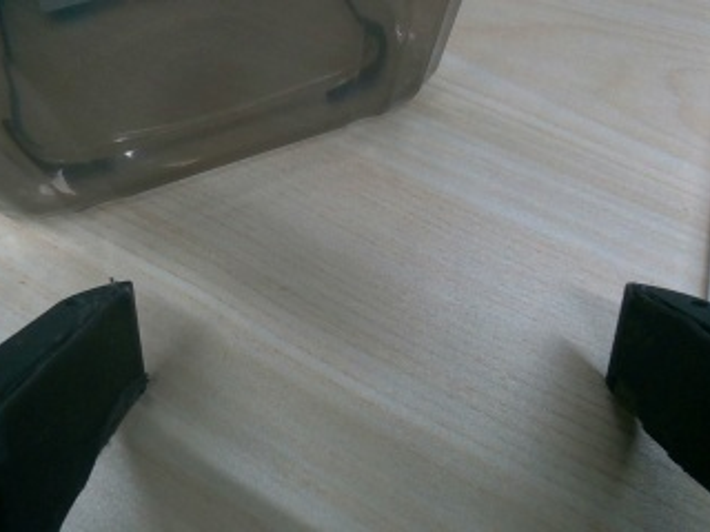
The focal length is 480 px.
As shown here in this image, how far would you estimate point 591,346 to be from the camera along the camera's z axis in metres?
0.103

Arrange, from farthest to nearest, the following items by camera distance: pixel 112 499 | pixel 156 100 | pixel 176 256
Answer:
1. pixel 156 100
2. pixel 176 256
3. pixel 112 499

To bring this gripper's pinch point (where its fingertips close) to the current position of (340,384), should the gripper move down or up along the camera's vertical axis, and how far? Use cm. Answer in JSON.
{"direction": "down", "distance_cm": 1.8}

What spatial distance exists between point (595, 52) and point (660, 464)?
114mm

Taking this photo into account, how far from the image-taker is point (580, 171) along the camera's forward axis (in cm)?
12.4

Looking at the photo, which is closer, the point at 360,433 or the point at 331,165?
the point at 360,433

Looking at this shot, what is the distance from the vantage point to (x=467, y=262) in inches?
4.38

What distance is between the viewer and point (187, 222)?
0.113 m

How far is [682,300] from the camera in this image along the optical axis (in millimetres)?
76

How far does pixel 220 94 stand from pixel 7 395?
10.1 centimetres

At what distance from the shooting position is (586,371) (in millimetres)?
101

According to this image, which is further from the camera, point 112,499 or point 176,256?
point 176,256

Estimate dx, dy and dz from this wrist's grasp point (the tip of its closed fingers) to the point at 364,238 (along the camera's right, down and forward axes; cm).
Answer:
(-0.1, -1.3, 0.1)

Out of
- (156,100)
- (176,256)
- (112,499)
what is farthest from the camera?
(156,100)

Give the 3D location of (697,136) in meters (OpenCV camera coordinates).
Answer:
(0.091, -0.034, 0.131)

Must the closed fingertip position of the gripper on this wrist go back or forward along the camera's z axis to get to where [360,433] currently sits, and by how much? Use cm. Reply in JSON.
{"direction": "back", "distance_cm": 1.9}

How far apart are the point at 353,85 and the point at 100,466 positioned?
109mm

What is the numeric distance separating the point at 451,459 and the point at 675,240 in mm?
75

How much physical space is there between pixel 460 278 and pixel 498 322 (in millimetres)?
13

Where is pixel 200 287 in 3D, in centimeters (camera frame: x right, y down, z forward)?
(-3.4, 0.5, 10.6)

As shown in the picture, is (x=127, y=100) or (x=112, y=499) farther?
(x=127, y=100)

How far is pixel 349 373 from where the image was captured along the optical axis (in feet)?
0.324

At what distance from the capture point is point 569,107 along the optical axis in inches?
5.29

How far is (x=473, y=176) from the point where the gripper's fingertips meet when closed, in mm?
40

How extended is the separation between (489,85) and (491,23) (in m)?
0.027

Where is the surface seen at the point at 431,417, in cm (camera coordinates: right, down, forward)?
(1.5, 3.0, 9.5)

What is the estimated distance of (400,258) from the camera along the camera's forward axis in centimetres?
11.1
